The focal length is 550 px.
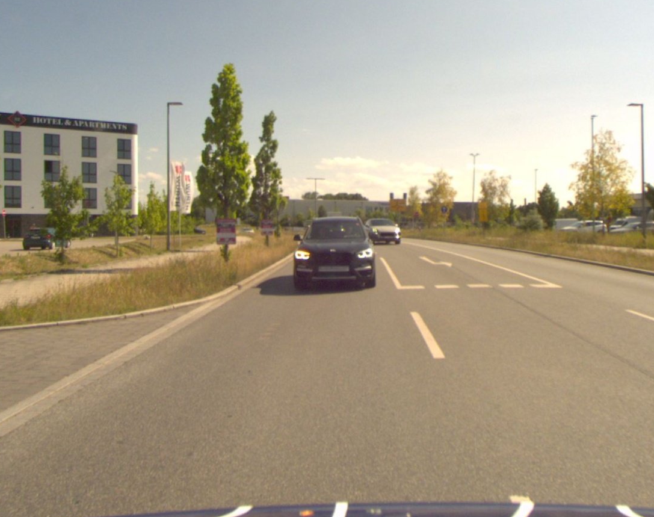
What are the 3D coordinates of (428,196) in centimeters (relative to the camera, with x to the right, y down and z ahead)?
(1261, -771, 6650)

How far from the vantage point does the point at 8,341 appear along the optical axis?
7999 millimetres

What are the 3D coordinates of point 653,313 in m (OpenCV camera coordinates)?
(5.75, 0.94, 9.51)

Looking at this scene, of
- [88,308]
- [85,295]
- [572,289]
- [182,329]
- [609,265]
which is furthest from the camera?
[609,265]

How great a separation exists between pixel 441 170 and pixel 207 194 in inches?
2098

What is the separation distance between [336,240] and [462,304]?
4514 millimetres

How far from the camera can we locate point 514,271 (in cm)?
1676

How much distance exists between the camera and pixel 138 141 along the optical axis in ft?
232

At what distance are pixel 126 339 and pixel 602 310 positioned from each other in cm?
792

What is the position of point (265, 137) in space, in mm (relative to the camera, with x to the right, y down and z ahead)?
(-3163, -6430, 28783)

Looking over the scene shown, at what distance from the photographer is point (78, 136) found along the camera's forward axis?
67017mm

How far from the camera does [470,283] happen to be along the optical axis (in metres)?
13.5

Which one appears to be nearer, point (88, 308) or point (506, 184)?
point (88, 308)

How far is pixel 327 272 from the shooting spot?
11.9 metres

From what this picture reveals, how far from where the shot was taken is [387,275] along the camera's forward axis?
15986mm

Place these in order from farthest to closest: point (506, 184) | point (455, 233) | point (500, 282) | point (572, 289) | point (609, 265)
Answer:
point (506, 184), point (455, 233), point (609, 265), point (500, 282), point (572, 289)

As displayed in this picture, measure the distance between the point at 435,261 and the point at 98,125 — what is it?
195 ft

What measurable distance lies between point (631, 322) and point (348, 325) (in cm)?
442

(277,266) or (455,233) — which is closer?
(277,266)

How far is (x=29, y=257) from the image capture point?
29.6 metres

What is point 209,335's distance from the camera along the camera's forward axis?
835 centimetres

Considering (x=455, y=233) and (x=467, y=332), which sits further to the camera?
(x=455, y=233)

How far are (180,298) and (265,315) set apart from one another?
80.4 inches
